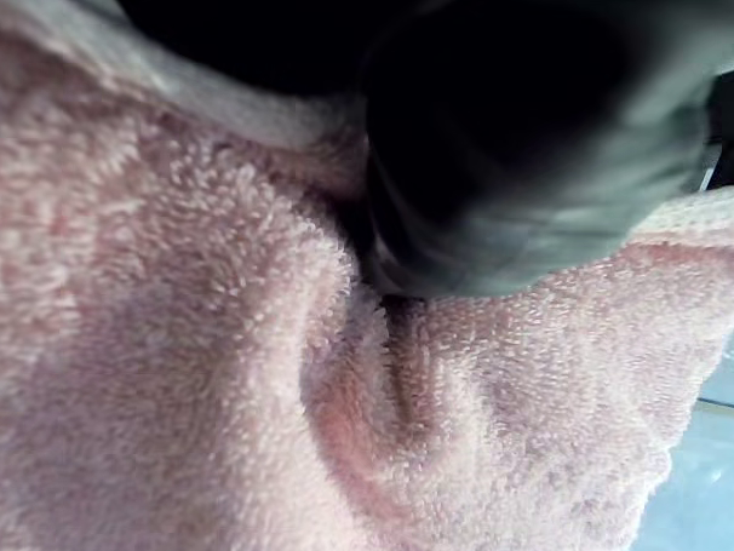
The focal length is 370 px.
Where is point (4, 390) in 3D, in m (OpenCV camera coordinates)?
(-0.069, 0.022, 0.072)

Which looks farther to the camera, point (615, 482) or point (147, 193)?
point (615, 482)

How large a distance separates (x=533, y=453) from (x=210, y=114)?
108 millimetres

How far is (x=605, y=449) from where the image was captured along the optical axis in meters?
0.096

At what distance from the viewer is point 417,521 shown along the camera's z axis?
0.276 feet

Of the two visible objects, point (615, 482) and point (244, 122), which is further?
point (615, 482)

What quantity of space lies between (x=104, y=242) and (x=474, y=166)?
2.84 inches

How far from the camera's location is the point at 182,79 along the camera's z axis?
0.068m

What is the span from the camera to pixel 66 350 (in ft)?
0.245

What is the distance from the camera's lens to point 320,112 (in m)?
0.072

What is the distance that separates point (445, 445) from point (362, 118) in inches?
2.79

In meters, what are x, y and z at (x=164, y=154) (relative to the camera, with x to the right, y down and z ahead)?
(-0.038, -0.023, 0.072)

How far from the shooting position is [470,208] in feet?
0.213

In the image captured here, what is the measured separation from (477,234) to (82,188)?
73 millimetres

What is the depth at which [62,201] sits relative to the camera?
0.230ft

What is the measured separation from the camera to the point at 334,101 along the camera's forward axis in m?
0.071

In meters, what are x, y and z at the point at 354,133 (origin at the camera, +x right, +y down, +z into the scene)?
(-0.002, -0.028, 0.075)

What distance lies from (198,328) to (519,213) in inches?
2.65

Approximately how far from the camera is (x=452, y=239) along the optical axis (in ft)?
0.229

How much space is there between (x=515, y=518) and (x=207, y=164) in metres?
0.113

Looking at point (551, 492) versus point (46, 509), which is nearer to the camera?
point (46, 509)
